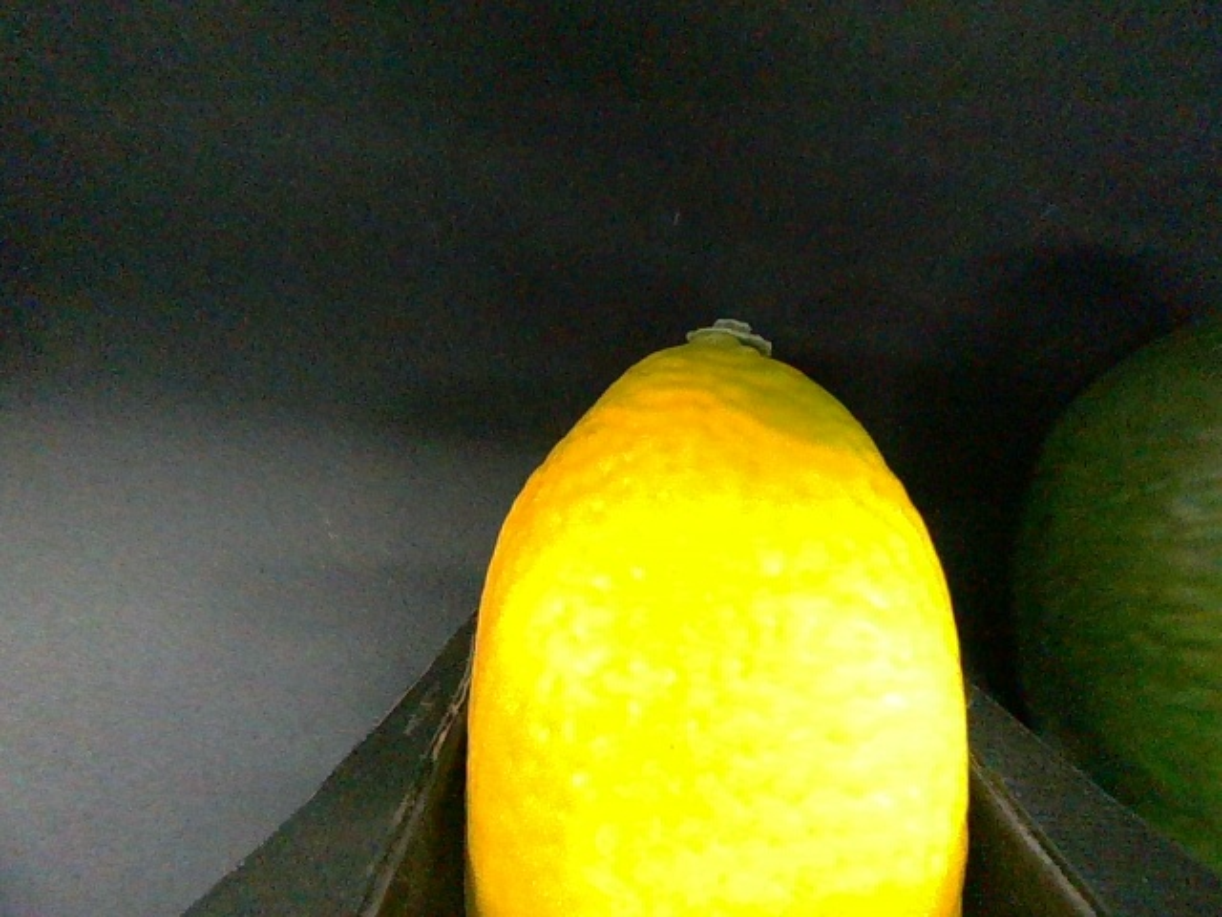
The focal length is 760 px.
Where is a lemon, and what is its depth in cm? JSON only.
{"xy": [718, 721], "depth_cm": 6.0}
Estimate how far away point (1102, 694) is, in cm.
8.6
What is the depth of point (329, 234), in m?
0.12
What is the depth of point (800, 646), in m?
0.06
